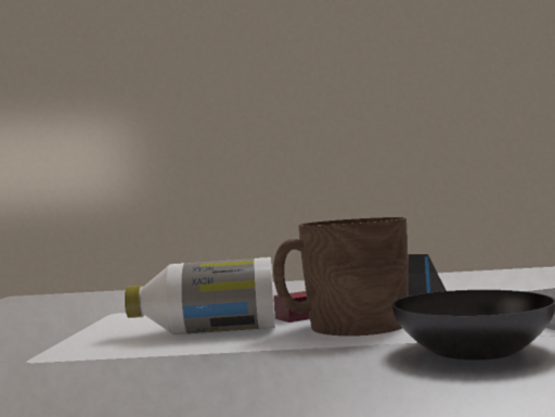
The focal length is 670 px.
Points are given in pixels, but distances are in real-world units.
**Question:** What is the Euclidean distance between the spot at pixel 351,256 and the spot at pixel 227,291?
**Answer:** ~11.8 cm

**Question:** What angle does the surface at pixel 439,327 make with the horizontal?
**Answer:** ~69 deg

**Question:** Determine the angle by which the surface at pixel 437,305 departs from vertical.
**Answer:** ~25 deg

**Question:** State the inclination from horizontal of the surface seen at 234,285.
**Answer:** ~66 deg

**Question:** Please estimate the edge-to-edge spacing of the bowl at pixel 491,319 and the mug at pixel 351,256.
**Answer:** ~3.3 cm

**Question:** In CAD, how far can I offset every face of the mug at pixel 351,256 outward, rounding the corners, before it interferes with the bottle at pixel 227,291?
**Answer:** ~0.5 cm

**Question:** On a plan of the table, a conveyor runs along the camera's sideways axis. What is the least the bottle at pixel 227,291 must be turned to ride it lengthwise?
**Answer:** ~0 deg

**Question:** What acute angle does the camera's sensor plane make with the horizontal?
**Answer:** ~89 deg

